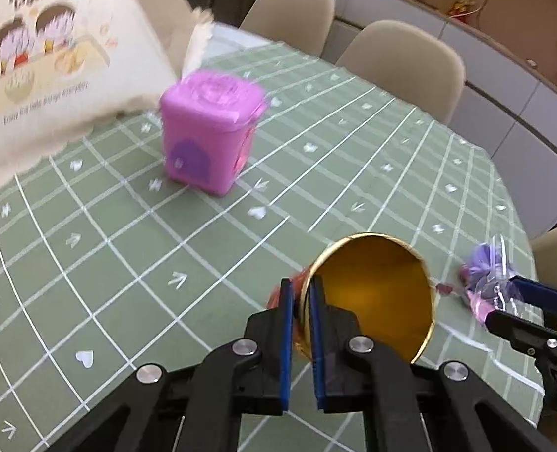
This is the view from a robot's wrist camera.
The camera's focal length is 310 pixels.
[request] Tell me the distance from the viewpoint to pixel <168, 247>. Use mm. Return JSON.
[reply] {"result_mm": 246}
[request] Pixel <100, 387> is how far from the camera? Use mm. Return JSON.
[reply] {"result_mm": 162}
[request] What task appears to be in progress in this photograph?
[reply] Grasping an object by its rim
[request] Is the worktop @ <102, 245> less than 500 mm from the camera? Return JSON.
[reply] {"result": true}
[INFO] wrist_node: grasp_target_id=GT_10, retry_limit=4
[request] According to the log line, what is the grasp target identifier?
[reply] GT_10
[request] Report the point-to-point distance between the worktop @ <102, 245> and pixel <168, 247>. Use mm. Return JSON.
[reply] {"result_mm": 61}
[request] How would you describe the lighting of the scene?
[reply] Bright and fairly even
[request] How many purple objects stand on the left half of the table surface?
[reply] One
